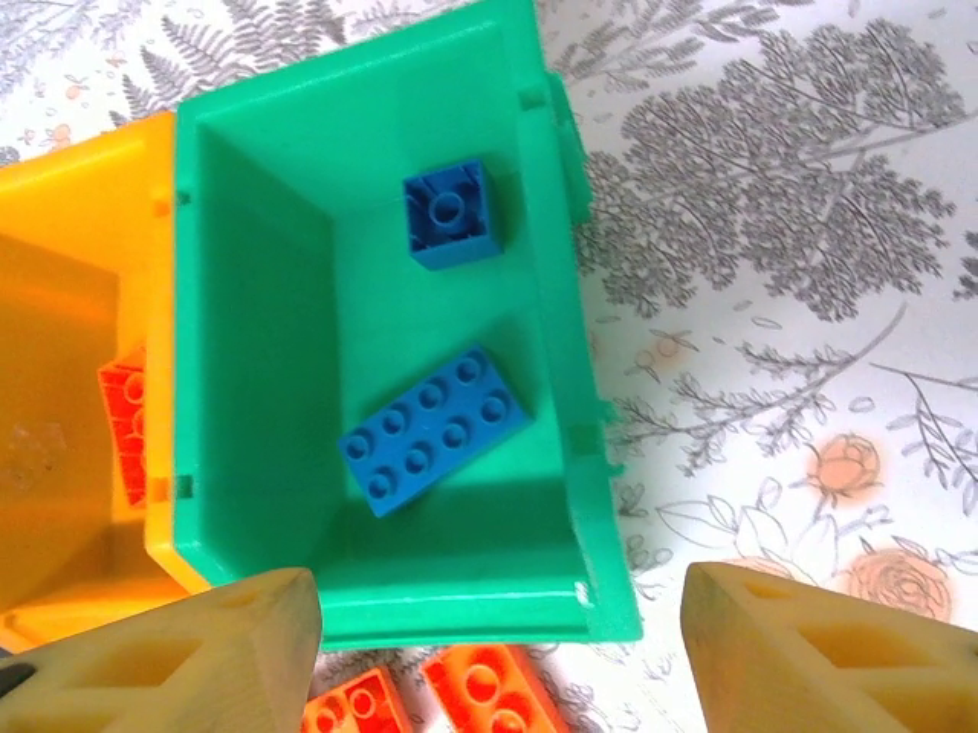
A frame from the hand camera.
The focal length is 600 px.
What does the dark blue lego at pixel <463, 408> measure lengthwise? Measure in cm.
6.2 centimeters.
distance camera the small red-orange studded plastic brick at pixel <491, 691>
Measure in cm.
20.0 centimeters.
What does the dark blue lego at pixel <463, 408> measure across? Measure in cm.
3.1 centimeters.
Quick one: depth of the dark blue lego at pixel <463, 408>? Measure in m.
0.205 meters.
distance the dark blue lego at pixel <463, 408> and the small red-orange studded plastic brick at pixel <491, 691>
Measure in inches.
3.8 inches.
